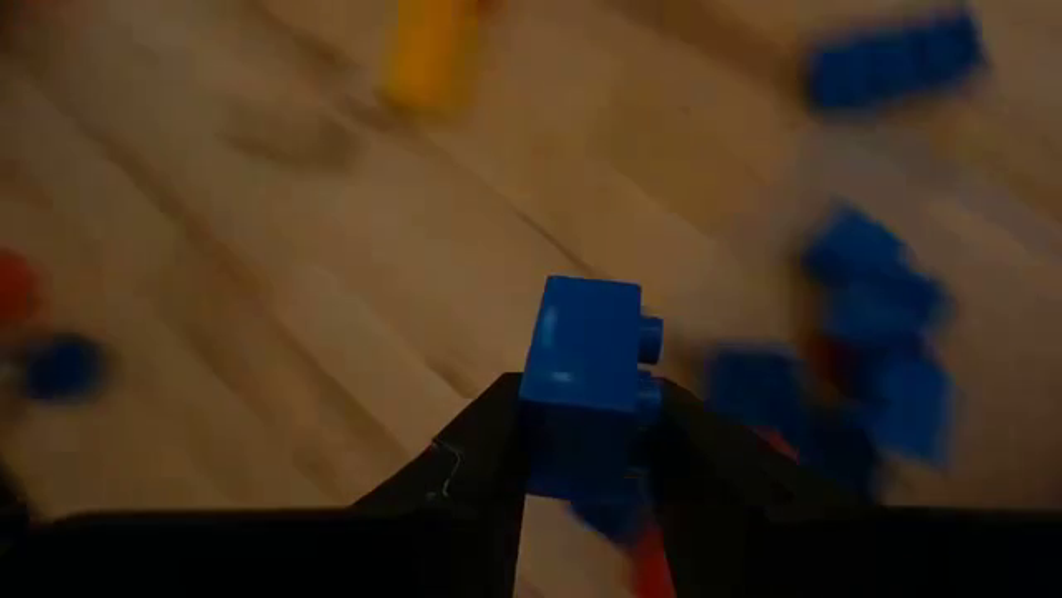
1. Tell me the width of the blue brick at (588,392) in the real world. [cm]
about 2.4 cm
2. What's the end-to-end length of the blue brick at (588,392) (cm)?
about 4.2 cm
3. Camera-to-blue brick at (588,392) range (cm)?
about 8.9 cm
